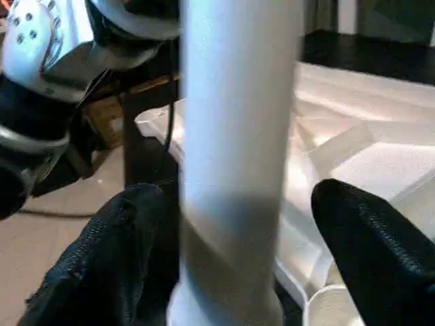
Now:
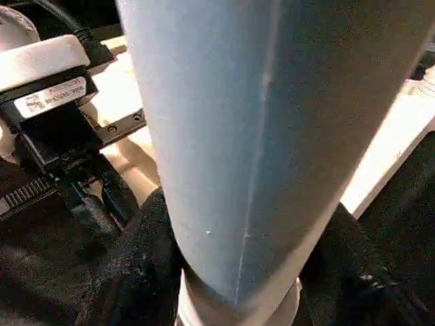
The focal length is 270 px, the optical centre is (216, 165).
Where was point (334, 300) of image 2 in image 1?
on the gripper
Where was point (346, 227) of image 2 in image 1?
on the gripper
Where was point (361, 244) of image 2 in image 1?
on the gripper
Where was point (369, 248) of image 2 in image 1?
on the gripper
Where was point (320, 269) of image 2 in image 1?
on the gripper
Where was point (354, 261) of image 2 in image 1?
on the gripper
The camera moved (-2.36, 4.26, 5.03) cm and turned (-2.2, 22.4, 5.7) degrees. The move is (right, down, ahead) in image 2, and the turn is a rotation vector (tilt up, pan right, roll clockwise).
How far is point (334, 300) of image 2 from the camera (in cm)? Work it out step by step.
In image 1: it moves with the camera, so can't triangulate
Depth by eye ≈ 7.1 cm
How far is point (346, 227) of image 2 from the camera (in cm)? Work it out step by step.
In image 1: it moves with the camera, so can't triangulate
Depth by eye ≈ 8.0 cm
